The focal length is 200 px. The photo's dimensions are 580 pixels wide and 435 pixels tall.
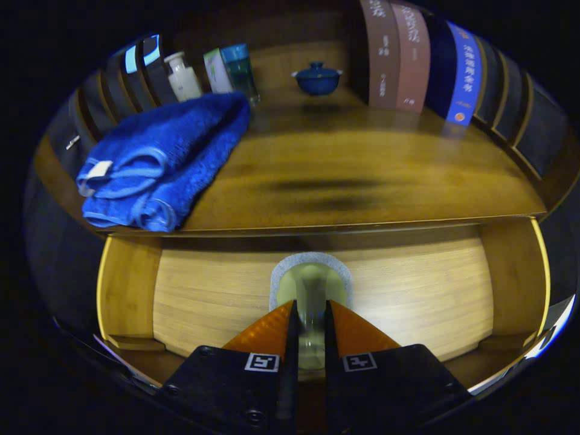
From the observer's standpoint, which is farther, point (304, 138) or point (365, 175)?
point (304, 138)

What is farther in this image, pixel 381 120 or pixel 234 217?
pixel 381 120

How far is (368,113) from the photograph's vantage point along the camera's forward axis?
18.8 cm

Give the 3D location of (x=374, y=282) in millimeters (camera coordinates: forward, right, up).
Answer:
(189, 90, -80)

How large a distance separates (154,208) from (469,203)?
0.736ft

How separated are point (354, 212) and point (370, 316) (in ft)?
0.451

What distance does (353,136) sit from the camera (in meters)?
0.161

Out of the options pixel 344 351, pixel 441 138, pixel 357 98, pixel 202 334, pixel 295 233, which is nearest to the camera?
pixel 344 351

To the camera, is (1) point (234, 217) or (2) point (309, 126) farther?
(2) point (309, 126)

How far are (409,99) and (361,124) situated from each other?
3.69 inches

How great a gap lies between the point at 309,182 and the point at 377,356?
125 mm

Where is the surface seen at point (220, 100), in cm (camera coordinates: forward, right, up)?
(14.9, -7.0, 12.8)

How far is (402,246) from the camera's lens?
8.09 inches

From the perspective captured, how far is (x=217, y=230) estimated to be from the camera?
0.417 feet

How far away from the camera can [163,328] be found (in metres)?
0.195

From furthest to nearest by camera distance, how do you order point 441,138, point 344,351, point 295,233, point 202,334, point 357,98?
point 357,98 > point 202,334 > point 441,138 > point 295,233 > point 344,351

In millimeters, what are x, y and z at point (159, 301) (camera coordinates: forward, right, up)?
(220, -199, -137)

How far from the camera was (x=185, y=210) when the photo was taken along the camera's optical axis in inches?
5.08

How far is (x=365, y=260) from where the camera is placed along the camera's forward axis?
0.678ft

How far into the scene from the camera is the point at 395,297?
0.173 meters

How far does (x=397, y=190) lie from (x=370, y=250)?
0.381 ft

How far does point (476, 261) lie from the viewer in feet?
0.541

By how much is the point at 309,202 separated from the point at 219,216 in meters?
0.064
